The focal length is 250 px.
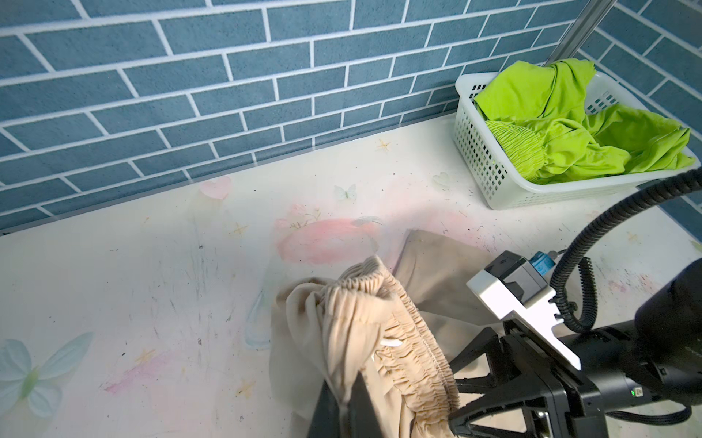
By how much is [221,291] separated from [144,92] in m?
0.272

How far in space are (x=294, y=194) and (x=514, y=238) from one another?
411 millimetres

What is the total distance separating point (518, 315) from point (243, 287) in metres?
0.333

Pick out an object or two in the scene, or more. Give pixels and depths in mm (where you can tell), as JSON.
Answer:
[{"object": "beige fabric", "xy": [361, 322]}, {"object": "lime-green shorts", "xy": [569, 125], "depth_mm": 393}, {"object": "white perforated basket", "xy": [483, 159], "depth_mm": 439}]

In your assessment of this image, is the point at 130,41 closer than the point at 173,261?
Yes

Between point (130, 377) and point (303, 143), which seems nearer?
point (130, 377)

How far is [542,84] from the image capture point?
19.10 inches

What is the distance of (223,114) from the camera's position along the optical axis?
396 millimetres

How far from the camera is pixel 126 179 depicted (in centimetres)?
41.6

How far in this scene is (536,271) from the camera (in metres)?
0.196

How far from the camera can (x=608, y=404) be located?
18.0 centimetres

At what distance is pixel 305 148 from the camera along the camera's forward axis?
526 millimetres

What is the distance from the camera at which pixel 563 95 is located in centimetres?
49.0

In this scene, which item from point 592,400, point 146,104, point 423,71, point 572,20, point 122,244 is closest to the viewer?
point 592,400

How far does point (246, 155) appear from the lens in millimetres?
479

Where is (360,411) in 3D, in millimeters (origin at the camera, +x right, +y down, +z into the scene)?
(5, 46, 69)

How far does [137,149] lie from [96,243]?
0.488 feet

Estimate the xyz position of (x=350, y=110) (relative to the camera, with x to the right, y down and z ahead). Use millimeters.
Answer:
(17, -241, 497)
